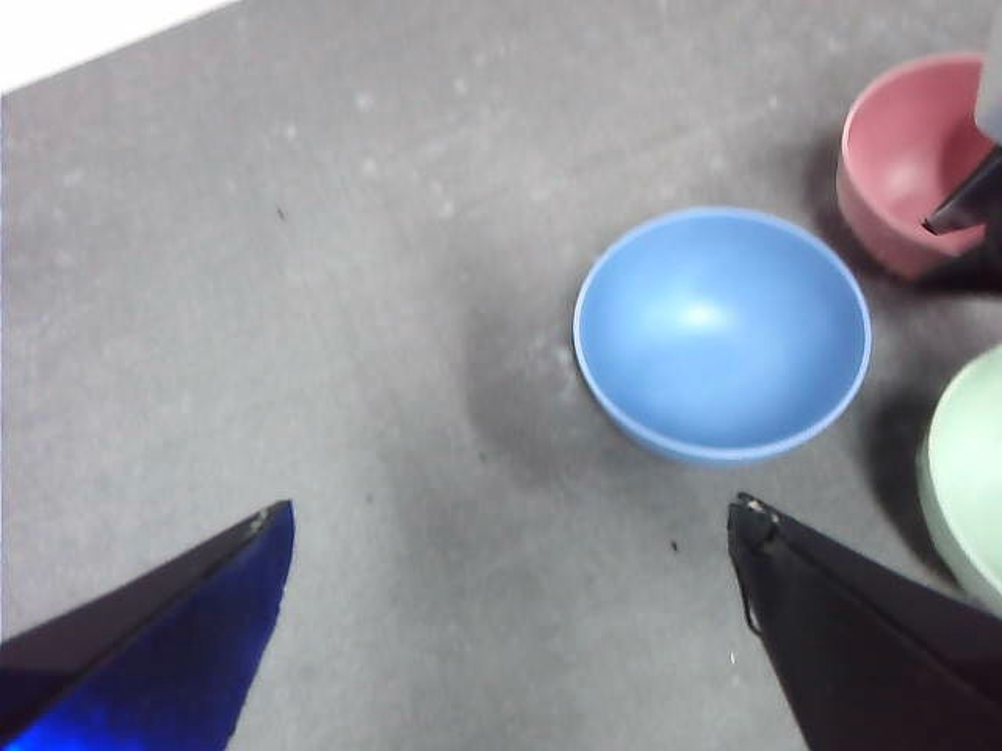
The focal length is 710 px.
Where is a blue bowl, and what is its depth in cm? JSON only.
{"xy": [722, 321], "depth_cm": 44.2}
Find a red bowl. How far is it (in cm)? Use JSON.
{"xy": [913, 141], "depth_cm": 47.4}
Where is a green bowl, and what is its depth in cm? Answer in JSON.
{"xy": [962, 449], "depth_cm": 38.4}
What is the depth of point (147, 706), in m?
0.087
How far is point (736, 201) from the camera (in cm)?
50.4
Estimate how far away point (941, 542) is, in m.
0.334
